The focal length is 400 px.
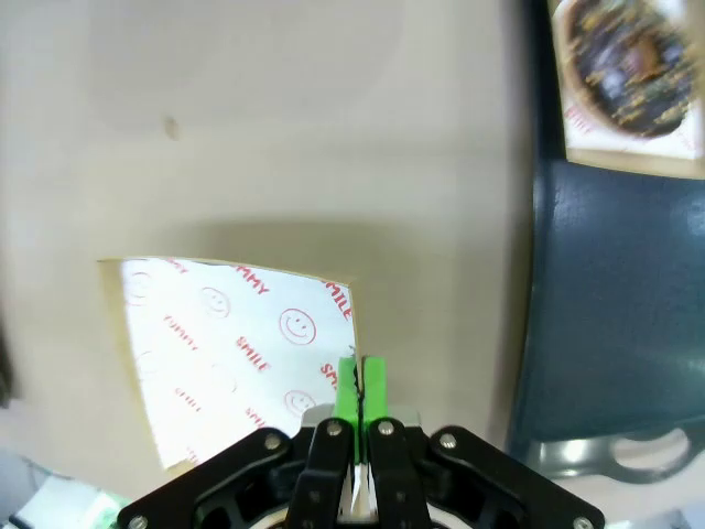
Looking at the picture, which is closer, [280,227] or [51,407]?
[280,227]

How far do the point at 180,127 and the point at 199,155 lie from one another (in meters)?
0.026

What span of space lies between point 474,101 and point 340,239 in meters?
0.117

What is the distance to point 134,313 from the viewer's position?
17.5 centimetres

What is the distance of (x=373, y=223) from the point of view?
239 mm

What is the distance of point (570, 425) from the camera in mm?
252

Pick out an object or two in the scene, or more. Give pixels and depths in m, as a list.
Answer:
- boxed dark chocolate donut (628, 50): 0.157 m

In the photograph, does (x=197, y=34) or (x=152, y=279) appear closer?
(x=152, y=279)

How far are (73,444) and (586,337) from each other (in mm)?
492

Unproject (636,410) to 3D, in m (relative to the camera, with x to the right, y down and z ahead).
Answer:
(0.221, 0.106, 0.244)

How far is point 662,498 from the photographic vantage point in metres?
0.266

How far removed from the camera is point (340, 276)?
0.250 meters

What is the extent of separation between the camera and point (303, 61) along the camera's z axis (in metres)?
0.219

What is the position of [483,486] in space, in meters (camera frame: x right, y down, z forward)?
(0.030, 0.050, 0.082)

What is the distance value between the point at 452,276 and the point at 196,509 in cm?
20.1

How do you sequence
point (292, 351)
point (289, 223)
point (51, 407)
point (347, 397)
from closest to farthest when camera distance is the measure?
point (347, 397)
point (292, 351)
point (289, 223)
point (51, 407)

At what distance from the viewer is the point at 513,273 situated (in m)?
0.237

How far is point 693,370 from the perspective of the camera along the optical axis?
0.760 feet
